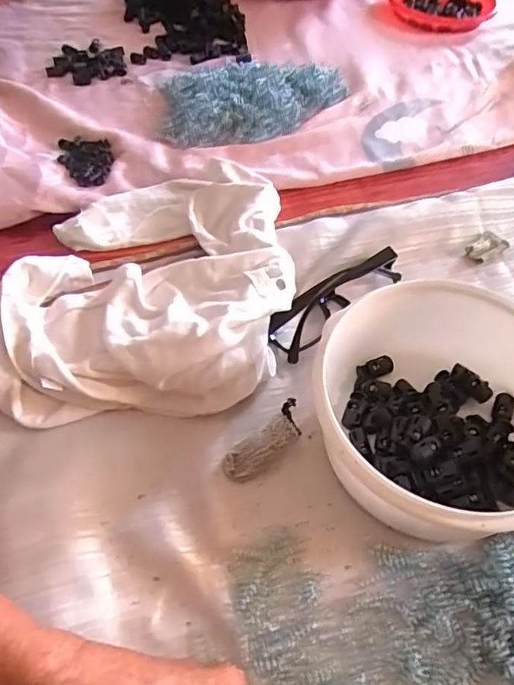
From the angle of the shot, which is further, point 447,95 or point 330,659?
point 447,95

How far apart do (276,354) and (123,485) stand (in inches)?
5.57

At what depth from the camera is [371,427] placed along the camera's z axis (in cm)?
36.2

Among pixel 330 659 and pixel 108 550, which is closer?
pixel 330 659

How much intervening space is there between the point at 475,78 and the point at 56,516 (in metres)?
0.681

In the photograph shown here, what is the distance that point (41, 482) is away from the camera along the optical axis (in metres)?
0.349

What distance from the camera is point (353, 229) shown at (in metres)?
0.467

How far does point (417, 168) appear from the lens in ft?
1.790

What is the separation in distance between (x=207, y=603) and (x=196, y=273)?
0.230 m

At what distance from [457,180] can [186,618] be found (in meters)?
0.468

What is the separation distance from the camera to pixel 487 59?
68.1 centimetres

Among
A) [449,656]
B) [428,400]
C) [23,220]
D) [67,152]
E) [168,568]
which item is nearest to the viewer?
[449,656]

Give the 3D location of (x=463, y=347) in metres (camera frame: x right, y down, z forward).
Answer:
(0.149, 0.003, 0.376)

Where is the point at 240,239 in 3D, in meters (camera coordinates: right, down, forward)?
(-0.014, -0.087, 0.447)

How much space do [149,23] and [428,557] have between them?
877 millimetres

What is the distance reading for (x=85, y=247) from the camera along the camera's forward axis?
49.0 centimetres

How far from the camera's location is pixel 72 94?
0.680 metres

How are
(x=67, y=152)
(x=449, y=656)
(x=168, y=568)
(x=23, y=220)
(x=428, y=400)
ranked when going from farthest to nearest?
(x=67, y=152) > (x=23, y=220) > (x=428, y=400) > (x=168, y=568) > (x=449, y=656)

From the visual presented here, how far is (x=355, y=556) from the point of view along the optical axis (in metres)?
0.324

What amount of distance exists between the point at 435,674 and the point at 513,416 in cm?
17.0

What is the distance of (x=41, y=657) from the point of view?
234 millimetres

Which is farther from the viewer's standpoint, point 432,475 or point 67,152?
point 67,152

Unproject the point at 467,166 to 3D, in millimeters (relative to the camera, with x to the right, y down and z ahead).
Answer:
(224, -188, 546)
